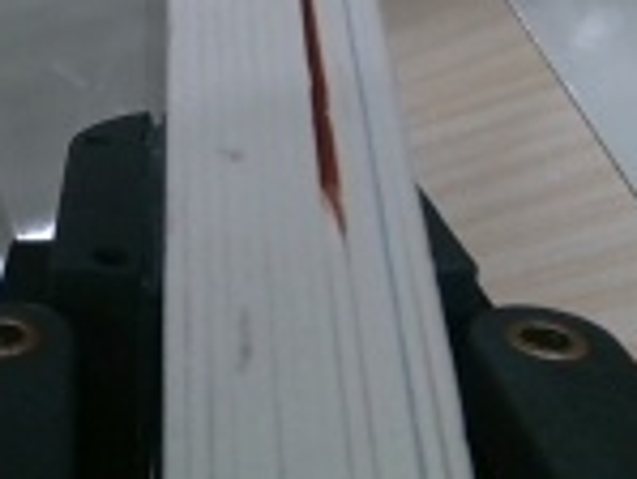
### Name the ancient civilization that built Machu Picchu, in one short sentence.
The Inca civilization built Machu Picchu.

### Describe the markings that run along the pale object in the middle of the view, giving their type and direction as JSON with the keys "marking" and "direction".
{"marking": "thin lines", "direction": "lengthwise"}

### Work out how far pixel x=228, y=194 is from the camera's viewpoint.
Close to 8 centimetres.

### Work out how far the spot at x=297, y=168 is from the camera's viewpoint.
That's 8 centimetres.

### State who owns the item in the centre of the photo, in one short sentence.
I can't tell who owns it from the photo.

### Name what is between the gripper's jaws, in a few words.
a white, layered object with thin lines

